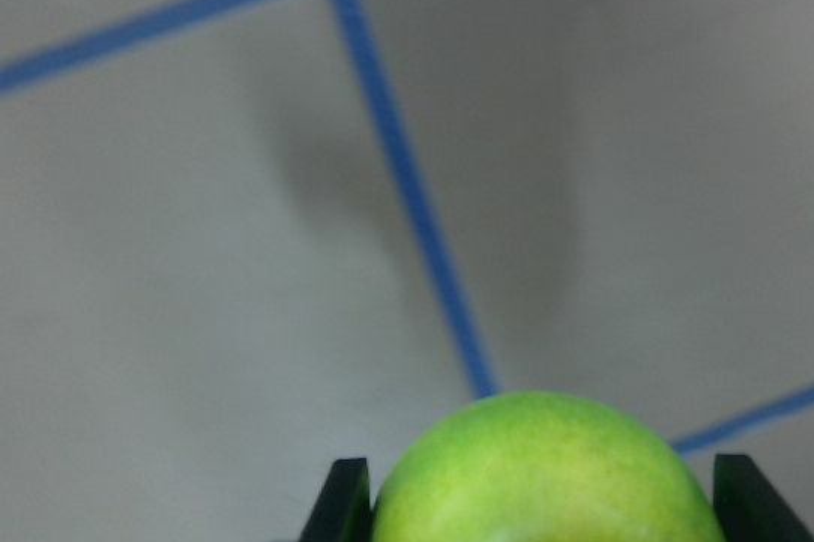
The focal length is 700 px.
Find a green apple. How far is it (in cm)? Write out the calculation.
Location: (532, 491)
Endpoints: (380, 490), (700, 490)
Apparent span = 700 - 380 = 320 px
Real span ~ 6.9 cm
Depth = focal length * real span / apparent span = 700 * 6.9 / 320 = 15.1 cm
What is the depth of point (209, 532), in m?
0.283
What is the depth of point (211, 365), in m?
0.269
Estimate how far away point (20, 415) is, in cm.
26.3
